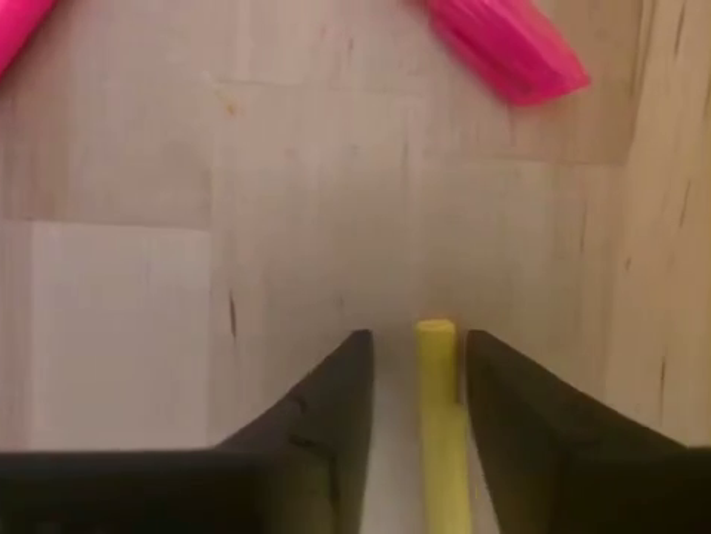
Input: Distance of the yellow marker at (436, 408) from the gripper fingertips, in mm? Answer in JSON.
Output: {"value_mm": 14}
